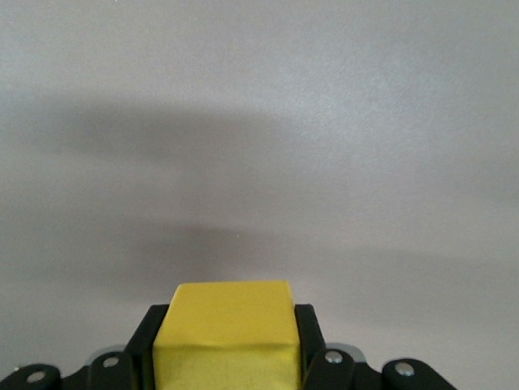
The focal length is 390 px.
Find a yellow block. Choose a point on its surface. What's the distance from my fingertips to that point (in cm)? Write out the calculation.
Where the fingertips would meet: at (231, 322), depth: about 16.4 cm
Yellow block: at (227, 347), depth: about 12.7 cm
Forward = object depth - fingertip depth = 12.7 - 16.4 = -3.7 cm
Right of the fingertips: about 0.1 cm
Down from the fingertips: about -0.5 cm
Straight-line distance = sqrt(forward^2 + right^2 + down^2) = sqrt((-3.7)^2 + 0.1^2 + (-0.5)^2) = 3.7 cm
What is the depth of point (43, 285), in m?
0.273
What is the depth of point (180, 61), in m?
0.247
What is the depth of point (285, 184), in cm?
26.1
